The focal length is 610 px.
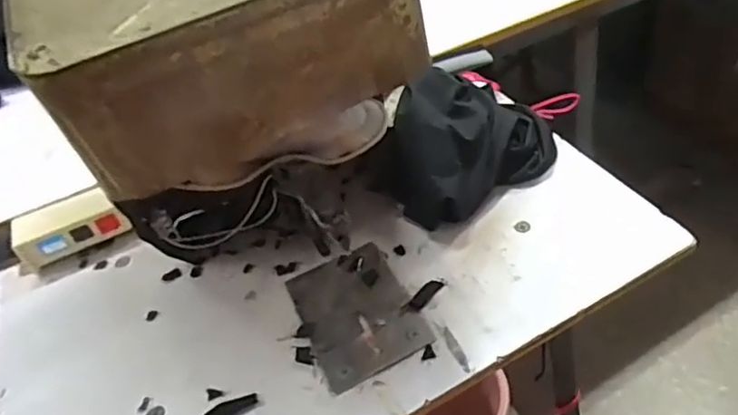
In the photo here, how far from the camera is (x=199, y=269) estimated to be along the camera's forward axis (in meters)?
0.660

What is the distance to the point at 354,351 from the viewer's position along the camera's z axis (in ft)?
1.778

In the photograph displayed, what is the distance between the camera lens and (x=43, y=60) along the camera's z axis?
35.4 centimetres

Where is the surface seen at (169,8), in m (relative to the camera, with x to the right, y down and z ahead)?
(-0.118, -0.120, 0.378)

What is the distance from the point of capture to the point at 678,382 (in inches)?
45.58

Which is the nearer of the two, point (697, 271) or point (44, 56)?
point (44, 56)

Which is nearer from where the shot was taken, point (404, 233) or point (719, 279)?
point (404, 233)

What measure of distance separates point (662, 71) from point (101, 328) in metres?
1.335

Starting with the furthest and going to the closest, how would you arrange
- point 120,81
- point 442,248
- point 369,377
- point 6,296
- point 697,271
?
1. point 697,271
2. point 6,296
3. point 442,248
4. point 369,377
5. point 120,81

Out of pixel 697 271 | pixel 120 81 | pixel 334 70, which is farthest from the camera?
pixel 697 271

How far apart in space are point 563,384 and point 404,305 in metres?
0.295

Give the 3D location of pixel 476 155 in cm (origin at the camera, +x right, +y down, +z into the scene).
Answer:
(11.4, -5.5, 62.7)

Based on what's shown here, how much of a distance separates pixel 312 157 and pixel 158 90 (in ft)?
0.396

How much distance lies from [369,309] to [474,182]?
0.551ft

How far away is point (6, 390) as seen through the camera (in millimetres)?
599

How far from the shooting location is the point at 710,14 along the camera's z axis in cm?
130.4

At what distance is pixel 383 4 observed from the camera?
38.2 cm

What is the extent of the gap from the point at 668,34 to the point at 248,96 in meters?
1.329

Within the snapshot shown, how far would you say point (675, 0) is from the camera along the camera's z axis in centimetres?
135.3

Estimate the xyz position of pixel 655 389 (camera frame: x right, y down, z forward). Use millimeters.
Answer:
(559, 354, 1155)

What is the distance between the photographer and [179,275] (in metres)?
0.660

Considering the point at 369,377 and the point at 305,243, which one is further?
the point at 305,243

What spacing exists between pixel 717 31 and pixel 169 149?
1366mm
